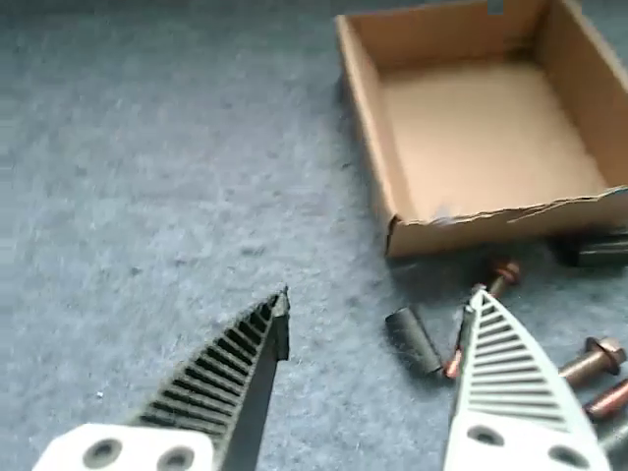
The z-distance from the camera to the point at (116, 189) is 0.292 m.
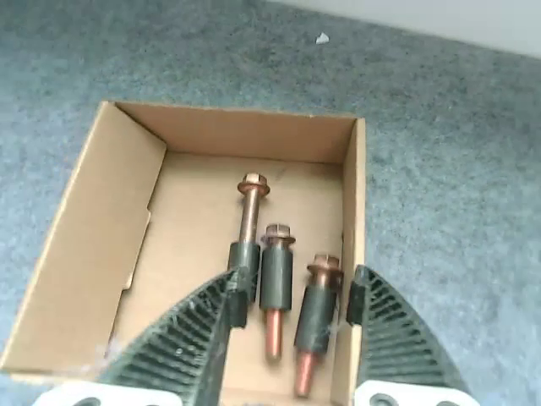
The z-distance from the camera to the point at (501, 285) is 0.216 m.
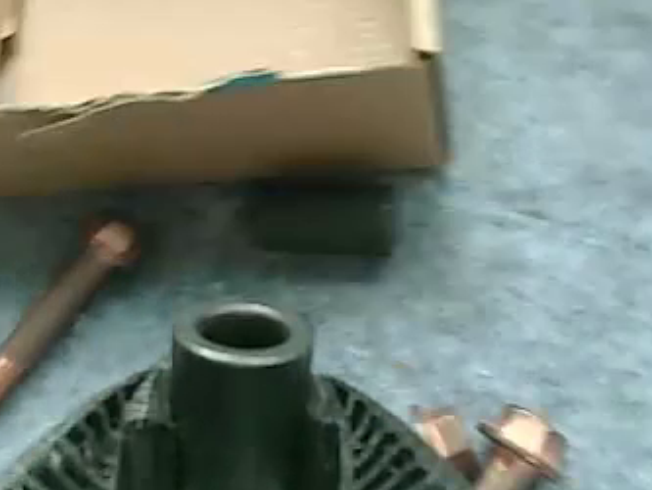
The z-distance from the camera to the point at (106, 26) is 0.261 m.
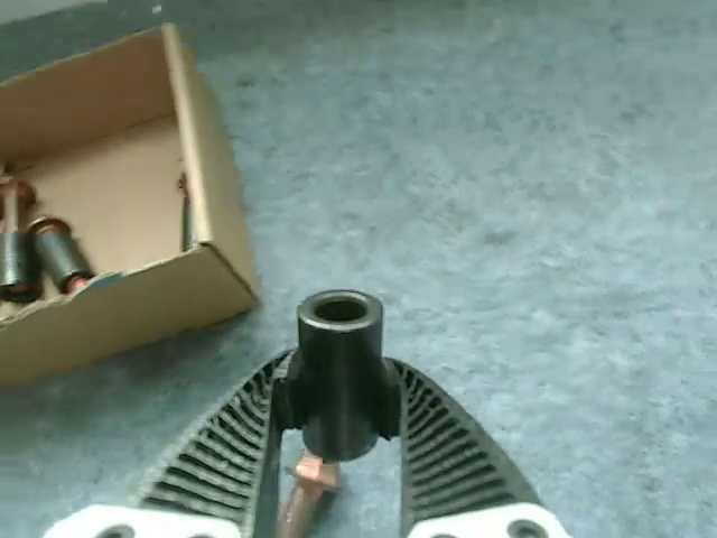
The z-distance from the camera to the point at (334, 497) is 0.174 m.
